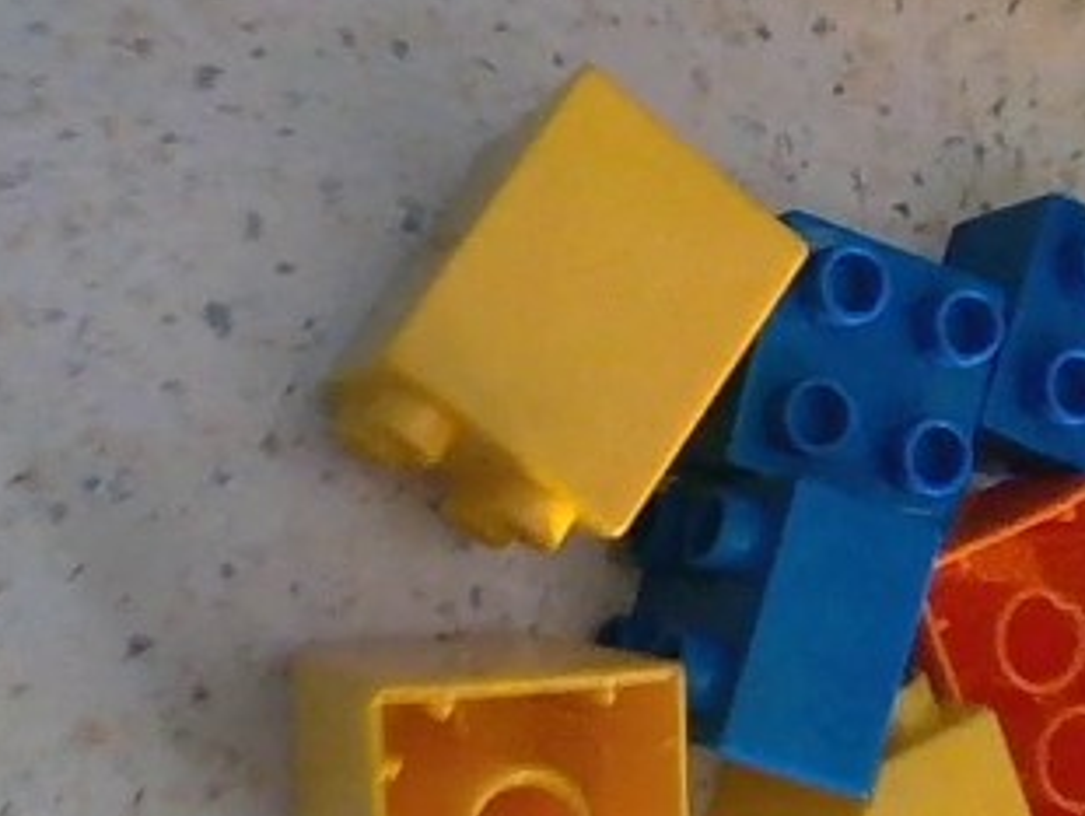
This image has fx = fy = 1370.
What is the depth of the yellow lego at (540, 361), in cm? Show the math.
Actual size: about 4.5 cm
Opposite edges: (449, 493), (688, 148)
Size in pixels = sqrt((688 - 449)^2 + (493 - 148)^2) = 420 px
Depth = focal length * actual size / size in pixels = 1370 * 4.5 / 420 = 14.7 cm
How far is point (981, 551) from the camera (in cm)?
16.6
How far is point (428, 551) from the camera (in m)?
0.169
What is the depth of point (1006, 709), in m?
0.167
